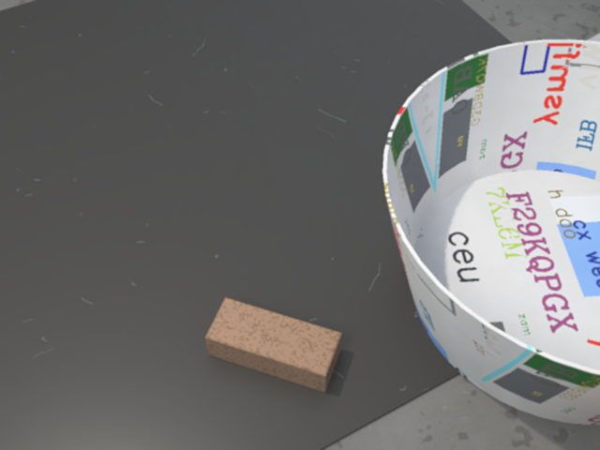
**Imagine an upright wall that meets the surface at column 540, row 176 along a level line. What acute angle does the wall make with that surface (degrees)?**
90°

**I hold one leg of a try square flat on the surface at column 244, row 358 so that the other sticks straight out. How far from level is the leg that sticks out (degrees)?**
0°

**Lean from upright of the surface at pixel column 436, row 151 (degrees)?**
15°

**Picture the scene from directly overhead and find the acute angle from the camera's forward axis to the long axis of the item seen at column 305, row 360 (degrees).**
70°

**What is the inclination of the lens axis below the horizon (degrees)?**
51°

